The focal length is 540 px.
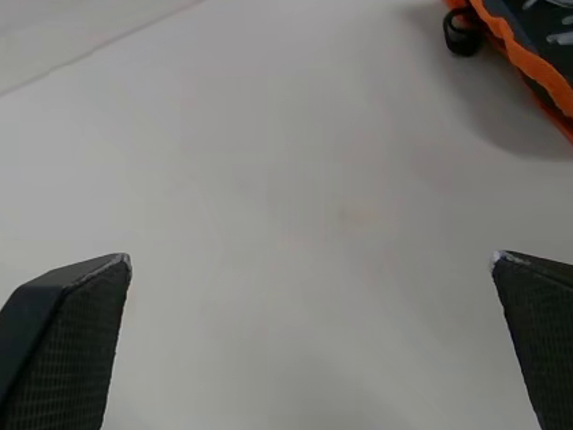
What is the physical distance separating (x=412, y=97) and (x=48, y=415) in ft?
0.725

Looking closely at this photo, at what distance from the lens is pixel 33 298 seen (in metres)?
0.070

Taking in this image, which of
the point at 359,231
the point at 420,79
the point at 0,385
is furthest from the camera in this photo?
the point at 420,79

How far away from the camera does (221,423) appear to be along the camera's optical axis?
0.147 m

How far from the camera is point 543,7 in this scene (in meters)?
0.298

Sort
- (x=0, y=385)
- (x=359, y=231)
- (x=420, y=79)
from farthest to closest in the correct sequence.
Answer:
1. (x=420, y=79)
2. (x=359, y=231)
3. (x=0, y=385)

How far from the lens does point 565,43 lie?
0.272 metres

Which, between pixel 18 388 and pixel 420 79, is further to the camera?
pixel 420 79

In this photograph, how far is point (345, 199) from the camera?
0.689 ft

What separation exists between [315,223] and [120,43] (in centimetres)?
17.7

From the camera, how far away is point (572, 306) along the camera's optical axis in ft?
0.255

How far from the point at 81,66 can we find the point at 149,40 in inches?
1.61

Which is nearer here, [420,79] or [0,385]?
[0,385]

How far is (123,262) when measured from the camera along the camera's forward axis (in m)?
0.100

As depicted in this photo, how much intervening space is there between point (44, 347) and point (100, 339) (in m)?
0.023

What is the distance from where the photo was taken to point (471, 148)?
0.226 meters

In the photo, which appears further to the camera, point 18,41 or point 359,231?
point 18,41

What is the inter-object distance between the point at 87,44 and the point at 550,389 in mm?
298

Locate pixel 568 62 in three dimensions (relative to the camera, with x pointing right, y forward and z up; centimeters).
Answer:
(13.6, 26.2, 7.4)

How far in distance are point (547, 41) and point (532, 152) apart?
8.8cm

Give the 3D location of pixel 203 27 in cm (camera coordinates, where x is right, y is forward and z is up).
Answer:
(-4.8, 30.7, 10.7)

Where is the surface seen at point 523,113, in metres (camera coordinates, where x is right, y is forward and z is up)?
(0.104, 0.239, 0.044)

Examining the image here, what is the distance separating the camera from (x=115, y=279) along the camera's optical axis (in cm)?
9.4
